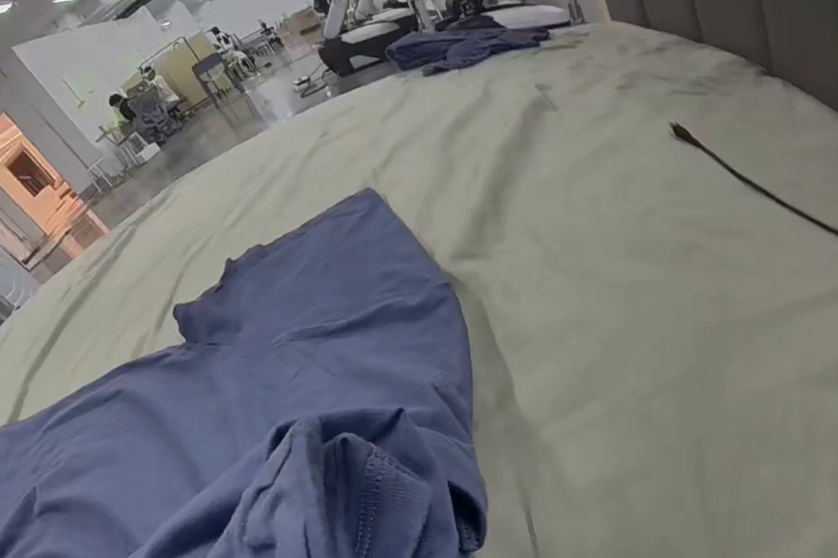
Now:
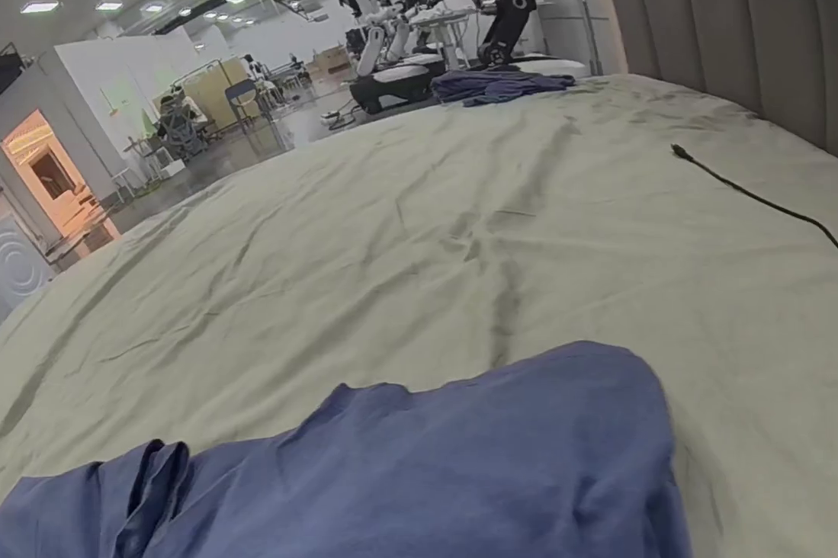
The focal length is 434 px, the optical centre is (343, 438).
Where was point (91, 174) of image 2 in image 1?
[66, 169]
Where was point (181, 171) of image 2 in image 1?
[157, 155]
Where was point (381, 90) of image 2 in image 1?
[351, 51]
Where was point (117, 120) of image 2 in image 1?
[86, 111]
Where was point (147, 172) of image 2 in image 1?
[123, 159]
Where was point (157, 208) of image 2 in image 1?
[136, 196]
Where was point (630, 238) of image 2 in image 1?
[612, 293]
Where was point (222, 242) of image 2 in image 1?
[156, 284]
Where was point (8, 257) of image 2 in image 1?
out of view
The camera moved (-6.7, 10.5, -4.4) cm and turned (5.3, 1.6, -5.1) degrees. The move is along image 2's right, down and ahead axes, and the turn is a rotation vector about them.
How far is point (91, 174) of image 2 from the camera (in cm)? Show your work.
Same point in image 1: (66, 169)
Lens distortion: too large to triangulate
Depth by eye ≈ 544.6 cm
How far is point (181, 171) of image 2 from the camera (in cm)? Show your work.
Same point in image 1: (157, 155)
Lens distortion: too large to triangulate
Depth by eye ≈ 517.3 cm
